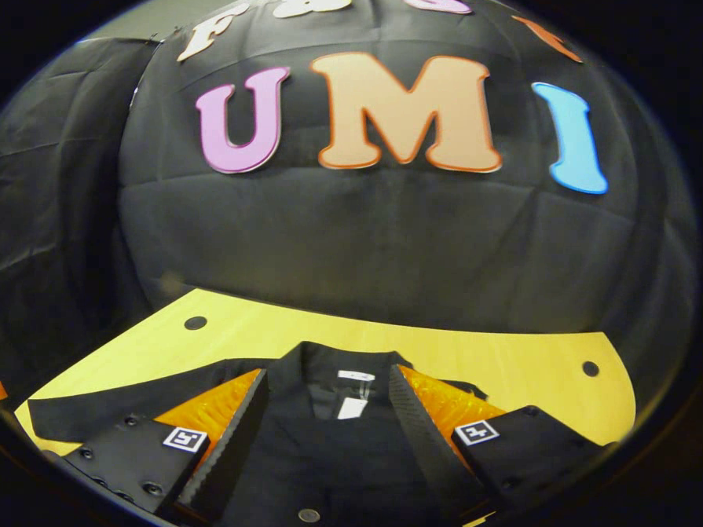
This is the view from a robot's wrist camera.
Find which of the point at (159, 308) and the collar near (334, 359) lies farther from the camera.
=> The point at (159, 308)
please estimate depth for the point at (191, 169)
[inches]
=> 21 inches
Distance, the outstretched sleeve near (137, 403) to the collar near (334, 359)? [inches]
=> 12 inches
